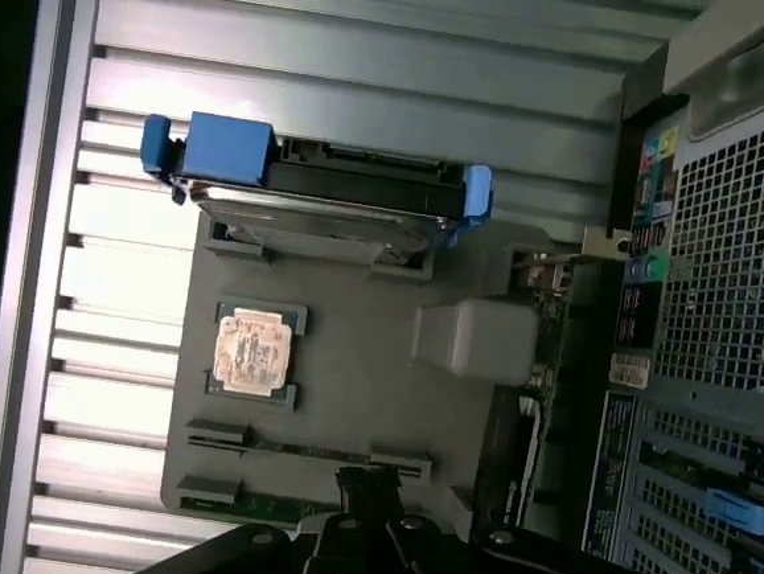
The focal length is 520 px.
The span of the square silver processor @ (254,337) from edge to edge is 0.044 m.
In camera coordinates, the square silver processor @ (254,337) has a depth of 0.306 m.
